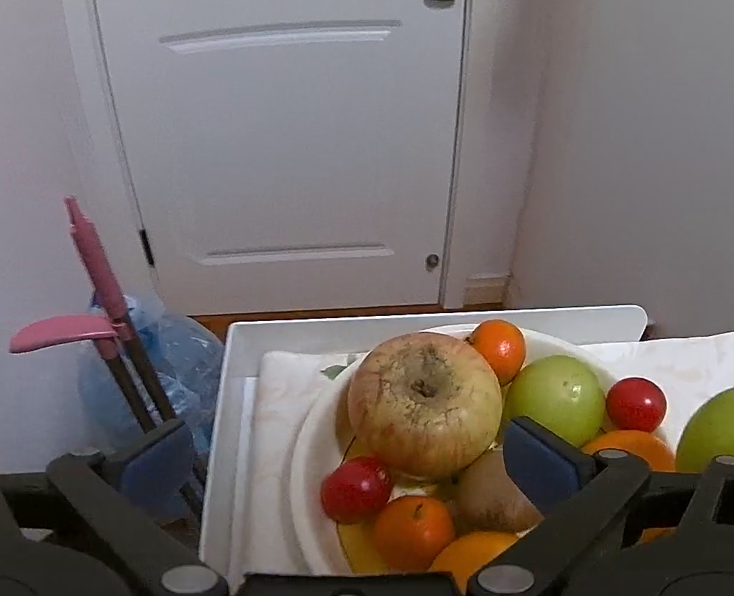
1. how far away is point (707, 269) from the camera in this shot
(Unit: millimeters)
Depth: 586 mm.
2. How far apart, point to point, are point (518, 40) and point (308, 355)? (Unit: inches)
I'd say 36.1 in.
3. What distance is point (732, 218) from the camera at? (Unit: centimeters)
Somewhere near 52.7 cm.
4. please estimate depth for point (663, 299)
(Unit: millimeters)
Looks like 695 mm.
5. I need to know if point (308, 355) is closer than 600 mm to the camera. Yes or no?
Yes.
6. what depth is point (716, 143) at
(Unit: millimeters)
It's 537 mm away.
